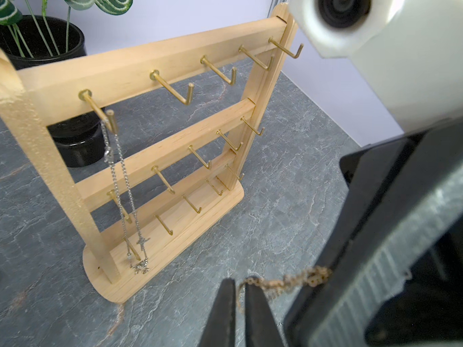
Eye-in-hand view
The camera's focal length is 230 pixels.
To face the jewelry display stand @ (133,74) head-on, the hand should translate 6 centimeters left and 7 centimeters up.
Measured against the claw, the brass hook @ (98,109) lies left.
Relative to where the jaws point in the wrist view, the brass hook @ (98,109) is 6 centimeters up.
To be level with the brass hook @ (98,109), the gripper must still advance 5 centimeters.
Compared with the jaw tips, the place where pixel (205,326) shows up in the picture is lower.
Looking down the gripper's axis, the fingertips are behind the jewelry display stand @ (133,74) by 8 centimeters.
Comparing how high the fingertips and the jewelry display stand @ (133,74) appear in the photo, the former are lower.
